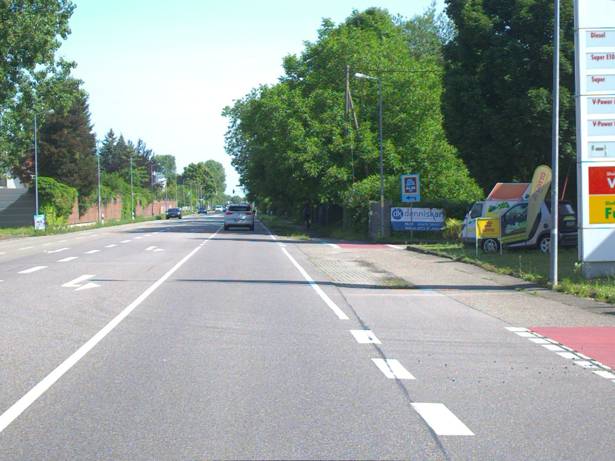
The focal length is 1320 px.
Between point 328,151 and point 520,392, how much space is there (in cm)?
5921

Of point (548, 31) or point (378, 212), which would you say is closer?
point (548, 31)

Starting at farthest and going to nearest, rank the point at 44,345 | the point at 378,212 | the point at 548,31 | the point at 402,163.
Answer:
the point at 402,163 → the point at 378,212 → the point at 548,31 → the point at 44,345

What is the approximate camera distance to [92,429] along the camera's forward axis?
8769 millimetres

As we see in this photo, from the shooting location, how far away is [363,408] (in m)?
9.69

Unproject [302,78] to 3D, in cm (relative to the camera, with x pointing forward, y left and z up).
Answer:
(7675, 29, 883)

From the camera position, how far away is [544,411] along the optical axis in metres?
9.81

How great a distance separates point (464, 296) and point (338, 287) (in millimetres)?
2976

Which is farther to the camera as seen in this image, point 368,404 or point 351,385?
point 351,385

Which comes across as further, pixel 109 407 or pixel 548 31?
pixel 548 31

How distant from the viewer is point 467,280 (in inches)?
1042

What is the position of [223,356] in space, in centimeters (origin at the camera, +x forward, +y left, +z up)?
(1279, 82, -122)

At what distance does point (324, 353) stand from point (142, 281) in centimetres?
1221

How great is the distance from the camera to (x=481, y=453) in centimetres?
802

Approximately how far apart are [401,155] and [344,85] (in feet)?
18.2

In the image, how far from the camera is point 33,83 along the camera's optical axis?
78.6 m

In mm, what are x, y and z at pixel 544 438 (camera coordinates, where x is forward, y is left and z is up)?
(8653, -1557, -1353)

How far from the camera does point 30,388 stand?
10.7 metres

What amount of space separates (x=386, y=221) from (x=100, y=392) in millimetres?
51653

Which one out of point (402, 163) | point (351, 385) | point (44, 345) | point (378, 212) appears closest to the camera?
point (351, 385)

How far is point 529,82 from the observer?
53180 millimetres

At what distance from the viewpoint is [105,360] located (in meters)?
12.5

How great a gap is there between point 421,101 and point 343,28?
26.1 feet
